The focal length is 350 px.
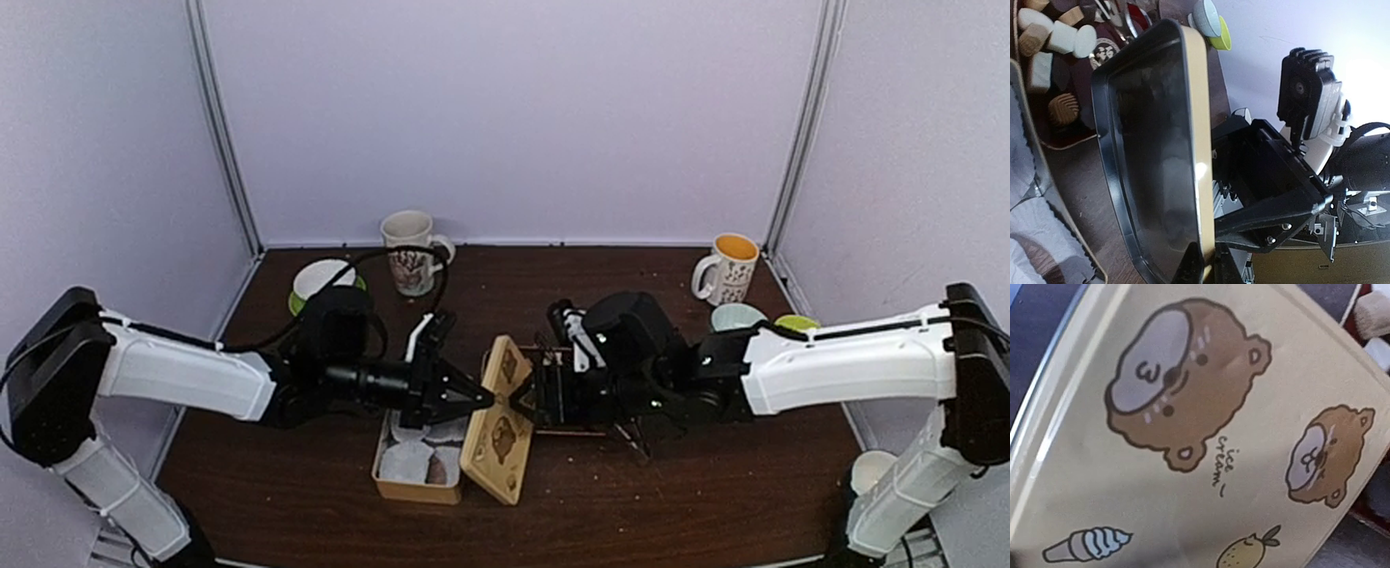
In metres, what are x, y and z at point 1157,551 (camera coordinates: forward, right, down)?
(0.097, -0.012, 0.036)

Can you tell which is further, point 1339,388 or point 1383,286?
point 1383,286

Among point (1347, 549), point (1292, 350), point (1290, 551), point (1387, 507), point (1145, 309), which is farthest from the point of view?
point (1347, 549)

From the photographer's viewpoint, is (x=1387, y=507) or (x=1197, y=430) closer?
(x=1197, y=430)

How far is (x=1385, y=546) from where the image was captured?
0.535ft

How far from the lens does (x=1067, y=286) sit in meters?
0.393

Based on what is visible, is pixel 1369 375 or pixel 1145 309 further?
pixel 1369 375

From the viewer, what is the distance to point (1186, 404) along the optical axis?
7.9cm

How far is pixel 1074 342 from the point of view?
0.064 m

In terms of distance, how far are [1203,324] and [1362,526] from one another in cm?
15.3

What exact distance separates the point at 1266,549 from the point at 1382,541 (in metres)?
0.088

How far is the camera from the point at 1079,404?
0.069 meters

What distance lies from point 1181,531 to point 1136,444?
3.3cm

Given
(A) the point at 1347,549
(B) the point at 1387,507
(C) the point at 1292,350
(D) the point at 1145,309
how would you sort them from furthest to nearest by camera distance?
(A) the point at 1347,549, (B) the point at 1387,507, (C) the point at 1292,350, (D) the point at 1145,309

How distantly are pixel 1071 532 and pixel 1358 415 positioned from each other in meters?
0.095

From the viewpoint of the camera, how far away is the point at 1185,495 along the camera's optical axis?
0.299 feet

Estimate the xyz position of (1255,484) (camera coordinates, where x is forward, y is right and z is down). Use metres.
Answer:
(0.102, 0.016, 0.017)

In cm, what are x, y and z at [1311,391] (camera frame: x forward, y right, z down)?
(9.7, 3.2, -1.0)

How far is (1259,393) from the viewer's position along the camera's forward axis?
0.088 m

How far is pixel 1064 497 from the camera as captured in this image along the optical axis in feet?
0.252

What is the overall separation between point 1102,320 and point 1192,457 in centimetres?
4.0

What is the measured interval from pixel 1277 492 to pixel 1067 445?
6.6cm

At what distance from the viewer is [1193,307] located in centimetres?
6.9
